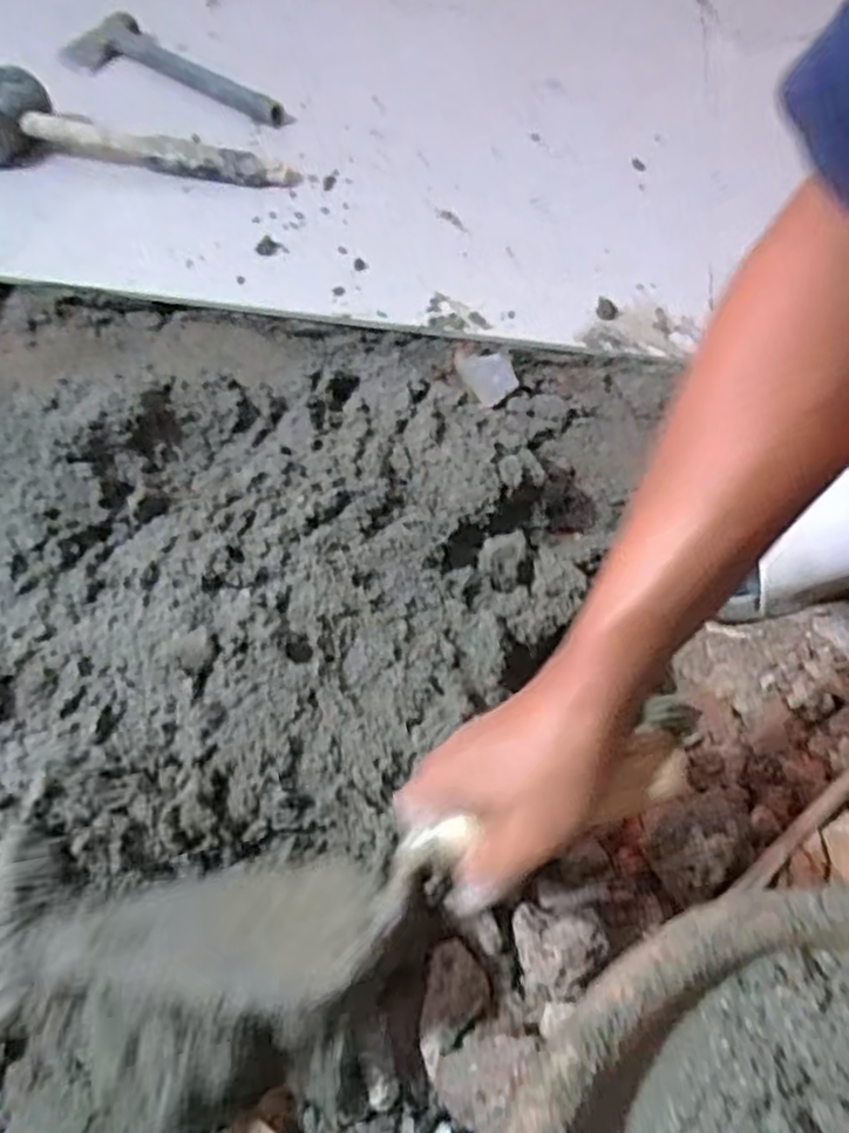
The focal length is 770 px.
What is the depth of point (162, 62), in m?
0.80
